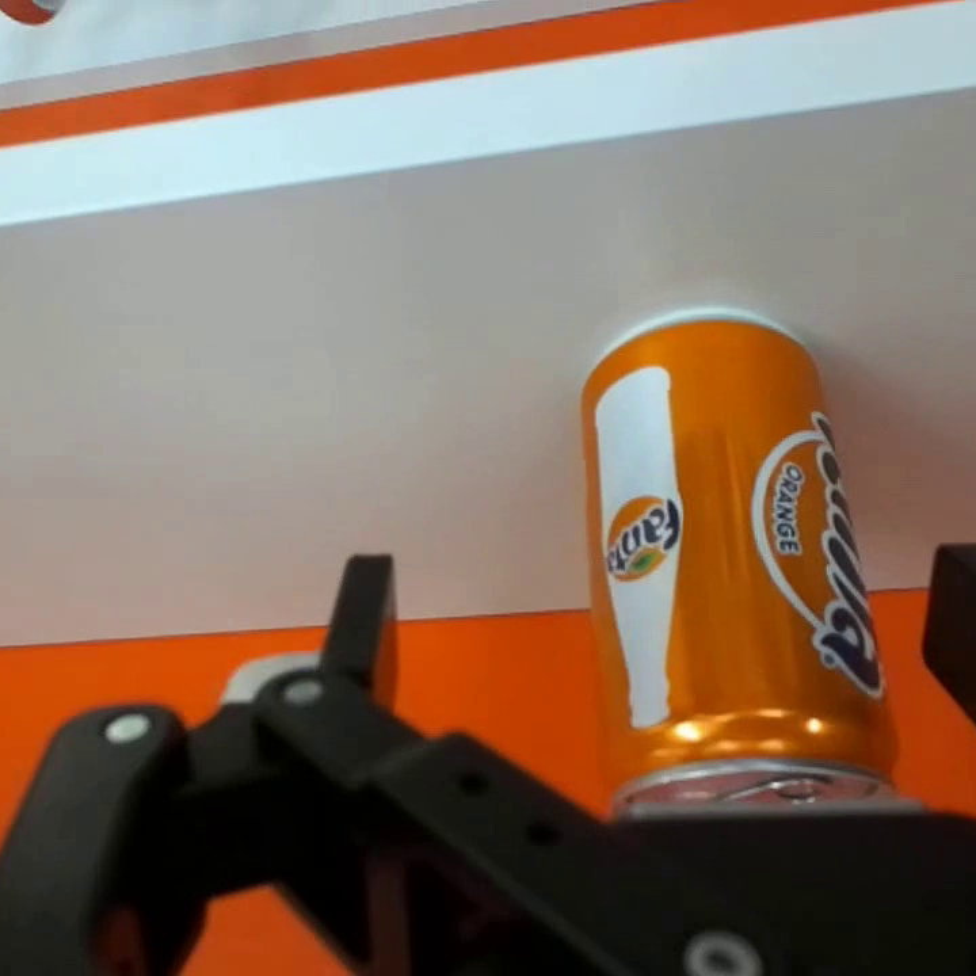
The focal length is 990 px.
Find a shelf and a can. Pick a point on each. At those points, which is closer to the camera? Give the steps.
Shelf: pixel (73, 408), depth ≈ 26.1 cm
Can: pixel (719, 542), depth ≈ 18.5 cm
Depths: 18.5 < 26.1
Answer: can
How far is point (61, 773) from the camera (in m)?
0.100
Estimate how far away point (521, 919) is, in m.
0.076
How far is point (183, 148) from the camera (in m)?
0.210
